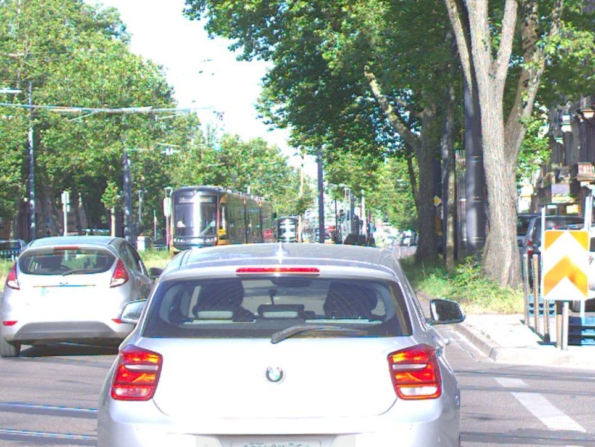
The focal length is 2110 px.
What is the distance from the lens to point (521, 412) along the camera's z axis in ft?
56.3

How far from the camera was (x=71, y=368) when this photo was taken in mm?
22820

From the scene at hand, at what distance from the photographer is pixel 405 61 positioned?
2427 inches

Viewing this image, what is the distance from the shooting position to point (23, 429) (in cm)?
1596

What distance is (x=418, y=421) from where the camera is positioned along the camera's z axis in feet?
30.6

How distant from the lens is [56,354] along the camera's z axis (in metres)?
25.5

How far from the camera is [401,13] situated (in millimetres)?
54085

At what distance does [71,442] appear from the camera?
48.8 feet

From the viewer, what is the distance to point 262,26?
71722mm
